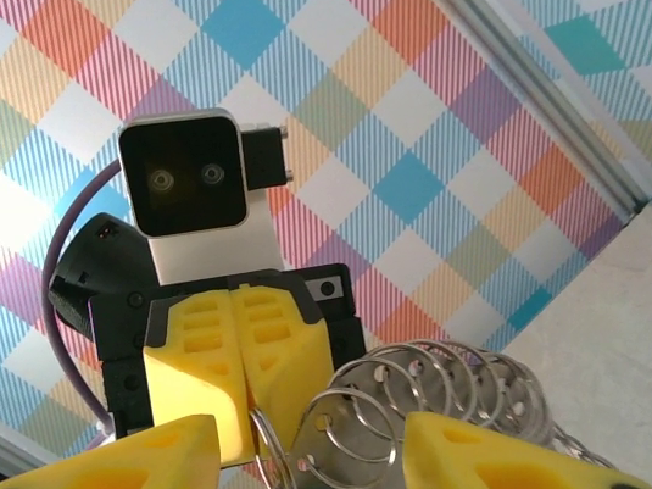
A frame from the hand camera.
The camera sees the point at column 301, row 146 at a depth of 73.8 cm.
Of the point at column 249, row 300 and the point at column 472, row 33, the one nearer the lens is the point at column 249, row 300.
From where the picture was taken, the point at column 302, row 161 is about 74.3 cm away.
The distance of the point at column 249, row 300 from the point at column 472, row 33 is about 71.1 cm.
The depth at the point at column 193, row 89 is 69.4 cm.
In this image, the depth of the point at column 274, row 46 is roughly 69.9 cm.
The depth at the point at column 395, row 50 is 72.7 cm.
